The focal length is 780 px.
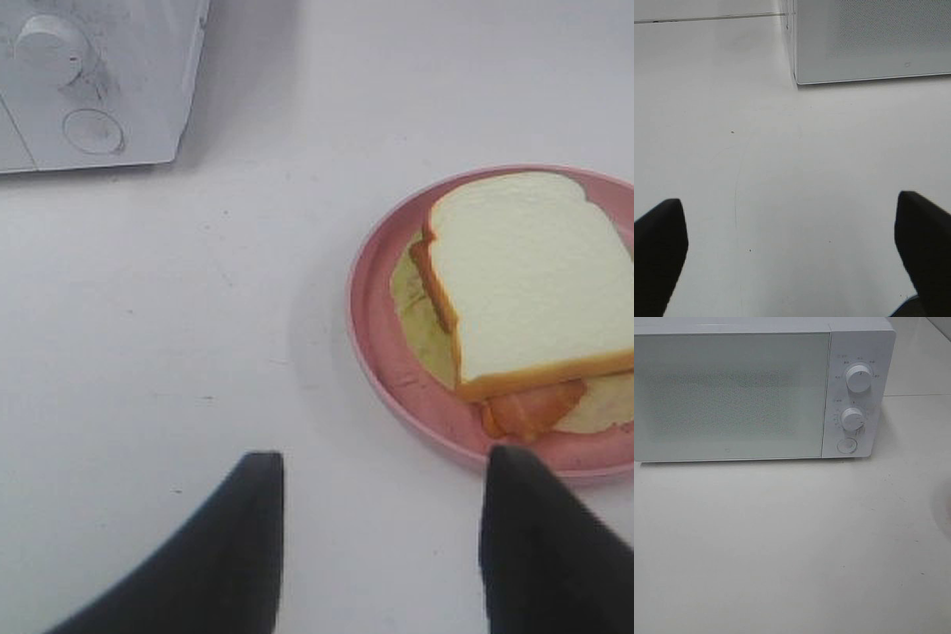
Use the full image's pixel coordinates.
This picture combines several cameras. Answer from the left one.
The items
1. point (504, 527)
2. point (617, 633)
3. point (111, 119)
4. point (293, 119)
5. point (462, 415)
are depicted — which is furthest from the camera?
point (293, 119)

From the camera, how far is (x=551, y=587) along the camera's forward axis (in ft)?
0.278

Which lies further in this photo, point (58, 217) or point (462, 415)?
point (58, 217)

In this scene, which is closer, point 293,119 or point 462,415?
point 462,415

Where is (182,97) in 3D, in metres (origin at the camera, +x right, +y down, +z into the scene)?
(-0.092, -0.152, 0.547)

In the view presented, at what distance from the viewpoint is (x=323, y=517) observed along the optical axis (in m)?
0.378

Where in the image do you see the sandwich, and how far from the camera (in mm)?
(547, 279), 389 mm

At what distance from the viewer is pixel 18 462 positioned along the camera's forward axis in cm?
41.9

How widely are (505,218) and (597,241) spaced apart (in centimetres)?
5.0

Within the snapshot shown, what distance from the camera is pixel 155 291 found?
48.3 cm

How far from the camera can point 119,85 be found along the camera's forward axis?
0.481 m

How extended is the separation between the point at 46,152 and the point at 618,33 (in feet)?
1.452

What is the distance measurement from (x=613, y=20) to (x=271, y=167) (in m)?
0.315

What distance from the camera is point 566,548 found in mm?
85

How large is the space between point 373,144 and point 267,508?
47.5 cm

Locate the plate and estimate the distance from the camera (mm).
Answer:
(369, 310), 435 mm

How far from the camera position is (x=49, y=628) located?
0.363m

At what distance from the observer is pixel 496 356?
36.2 cm

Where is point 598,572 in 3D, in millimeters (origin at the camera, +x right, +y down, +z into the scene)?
(30, 27, 80)
